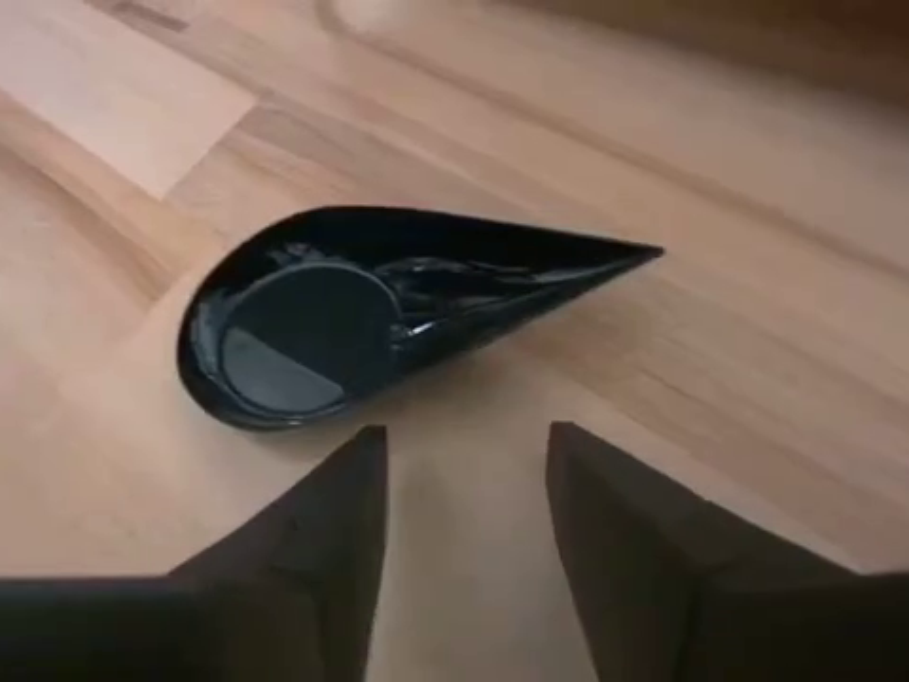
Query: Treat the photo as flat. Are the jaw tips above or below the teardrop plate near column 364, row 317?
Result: below
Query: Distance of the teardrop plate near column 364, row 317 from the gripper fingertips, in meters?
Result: around 0.031 m
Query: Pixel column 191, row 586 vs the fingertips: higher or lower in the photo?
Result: lower
